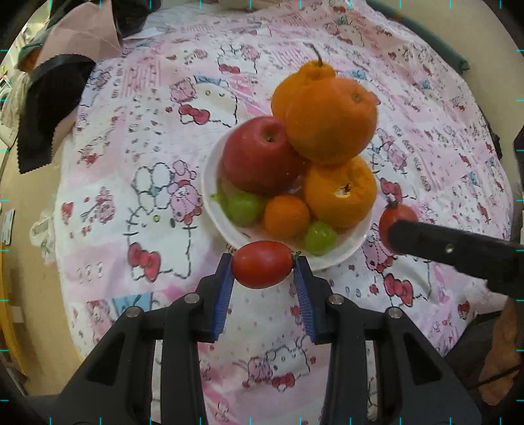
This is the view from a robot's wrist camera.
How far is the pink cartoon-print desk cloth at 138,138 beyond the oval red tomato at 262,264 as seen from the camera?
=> The pink cartoon-print desk cloth at 138,138 sits 122 mm further back.
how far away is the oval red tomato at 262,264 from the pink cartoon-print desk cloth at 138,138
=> Best guess: 248 mm.
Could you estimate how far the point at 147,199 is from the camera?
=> It's about 200 mm away.
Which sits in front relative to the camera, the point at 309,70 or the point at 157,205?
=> That's the point at 309,70.
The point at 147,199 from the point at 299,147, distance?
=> It's about 170 mm.
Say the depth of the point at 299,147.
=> Somewhere near 157 mm.
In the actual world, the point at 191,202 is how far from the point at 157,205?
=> About 40 mm.
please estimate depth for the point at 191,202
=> Roughly 205 mm from the viewpoint.
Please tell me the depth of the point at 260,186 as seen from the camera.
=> Its depth is about 190 mm.
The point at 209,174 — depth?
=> Roughly 204 mm from the viewpoint.
